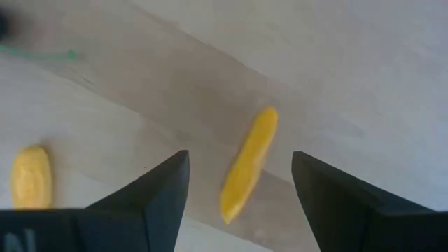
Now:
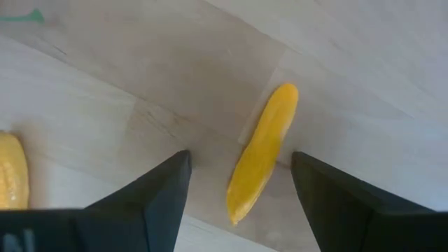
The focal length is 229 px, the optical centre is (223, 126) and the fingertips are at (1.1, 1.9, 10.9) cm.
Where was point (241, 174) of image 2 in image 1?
[232, 181]
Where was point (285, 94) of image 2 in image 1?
[268, 116]
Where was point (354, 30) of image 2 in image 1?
[319, 67]
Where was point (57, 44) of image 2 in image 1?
[85, 75]
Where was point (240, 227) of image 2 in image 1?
[231, 226]
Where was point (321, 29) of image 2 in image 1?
[294, 65]
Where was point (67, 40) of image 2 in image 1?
[93, 72]
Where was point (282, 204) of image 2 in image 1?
[267, 206]
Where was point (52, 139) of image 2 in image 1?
[73, 151]
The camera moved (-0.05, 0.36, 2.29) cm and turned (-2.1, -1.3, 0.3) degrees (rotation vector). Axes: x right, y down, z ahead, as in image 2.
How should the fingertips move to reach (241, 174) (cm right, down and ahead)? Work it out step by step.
Match in image 1: (232, 181)
Lens distortion: small
Corrected for the turn = (232, 181) rotated by (2.1, 1.3, -0.3) degrees = (237, 172)
Disparity in x = 237 − 241 = -4 px, too small to triangulate
Depth ≈ 10.6 cm
Right of the camera = (x − centre x) × depth / focal length = (241 − 223) × 10.6 / 229 = 0.8 cm
Down from the camera = (y − centre y) × depth / focal length = (174 − 126) × 10.6 / 229 = 2.2 cm
Offset = (right, down, depth) − fingertips = (0.8, 2.2, 10.6) − (1.1, 1.9, 10.9) = (-0.3, 0.3, -0.3) cm
If I closed now, would that point be between the fingertips? yes
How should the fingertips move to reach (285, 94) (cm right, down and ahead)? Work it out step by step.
Match in image 1: (268, 116)
Lens distortion: small
Corrected for the turn = (268, 116) rotated by (2.1, 1.3, -0.3) degrees = (273, 107)
Disparity in y = 107 − 94 = 13 px
Pixels from centre = 107 − 126 = -19 px
Depth = (focal length × move down − pixels from centre × move ahead) / disparity = (229 × 0.36 − (-19) × 2.29) / 13 = (82.44 − (-43.51)) / 13 = 125.95 / 13 = 9.7 cm
Right of the camera = (x − centre x) × depth / focal length = (285 − 223) × 9.7 / 229 = 2.6 cm
Down from the camera = (y − centre y) × depth / focal length = (94 − 126) × 9.7 / 229 = -1.4 cm
Offset = (right, down, depth) − fingertips = (2.6, -1.4, 9.7) − (1.1, 1.9, 10.9) = (1.5, -3.3, -1.2) cm
If I closed now, would that point be between the fingertips? no
